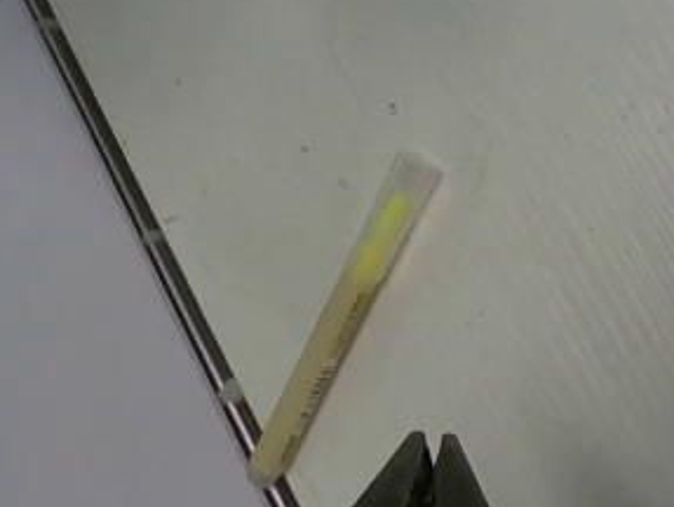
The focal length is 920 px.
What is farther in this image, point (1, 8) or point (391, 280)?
point (1, 8)

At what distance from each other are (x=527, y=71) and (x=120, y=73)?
16.2 centimetres

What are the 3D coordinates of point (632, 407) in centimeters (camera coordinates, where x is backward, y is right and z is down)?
(-22.9, 7.7, 4.0)

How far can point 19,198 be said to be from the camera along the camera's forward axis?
0.384 metres

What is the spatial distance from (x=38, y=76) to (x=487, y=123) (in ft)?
0.643

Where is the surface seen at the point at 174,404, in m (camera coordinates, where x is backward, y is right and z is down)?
(-0.333, -0.056, 0.054)

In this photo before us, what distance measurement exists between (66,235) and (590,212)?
0.212 meters

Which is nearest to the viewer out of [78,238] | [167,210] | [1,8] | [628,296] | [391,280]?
[628,296]

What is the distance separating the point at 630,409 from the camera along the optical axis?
23.0 cm

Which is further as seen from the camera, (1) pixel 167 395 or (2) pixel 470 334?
(1) pixel 167 395

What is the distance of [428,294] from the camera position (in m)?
0.269

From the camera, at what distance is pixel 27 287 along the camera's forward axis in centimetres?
38.4

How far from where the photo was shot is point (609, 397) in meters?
0.233

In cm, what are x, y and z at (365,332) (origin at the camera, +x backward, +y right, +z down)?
(-28.3, 0.9, 2.4)

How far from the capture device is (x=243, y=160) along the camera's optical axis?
313 mm

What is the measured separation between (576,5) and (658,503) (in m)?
0.131

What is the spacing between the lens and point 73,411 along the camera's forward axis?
0.367m

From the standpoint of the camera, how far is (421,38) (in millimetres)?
270

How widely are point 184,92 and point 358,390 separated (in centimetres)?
12.0

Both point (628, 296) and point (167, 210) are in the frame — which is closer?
point (628, 296)

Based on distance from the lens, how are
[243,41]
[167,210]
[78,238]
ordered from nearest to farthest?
[243,41]
[167,210]
[78,238]

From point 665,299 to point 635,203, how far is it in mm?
26

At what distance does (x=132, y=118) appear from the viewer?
1.132ft
